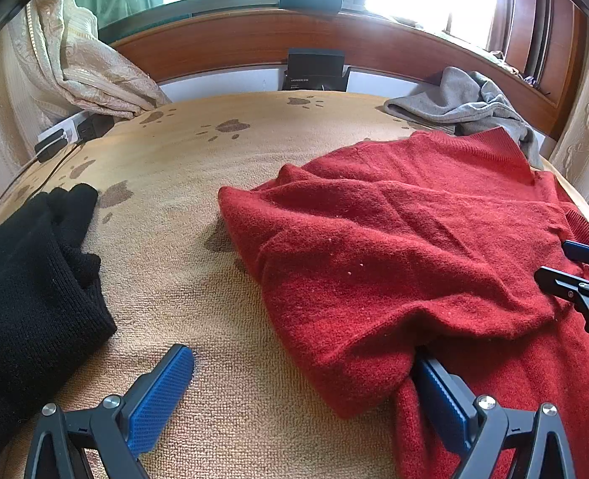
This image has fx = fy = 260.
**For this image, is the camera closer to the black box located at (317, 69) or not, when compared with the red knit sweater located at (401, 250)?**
no

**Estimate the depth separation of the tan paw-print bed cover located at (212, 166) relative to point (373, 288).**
Around 4 inches deeper.

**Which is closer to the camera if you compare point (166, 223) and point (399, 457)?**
Point (399, 457) is the nearer one.

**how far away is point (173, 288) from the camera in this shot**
It's 5 inches away.

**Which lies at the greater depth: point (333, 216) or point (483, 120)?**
Point (483, 120) is the more distant one.

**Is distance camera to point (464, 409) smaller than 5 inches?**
yes

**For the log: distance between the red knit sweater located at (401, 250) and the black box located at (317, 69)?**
Somewhere around 15 inches.

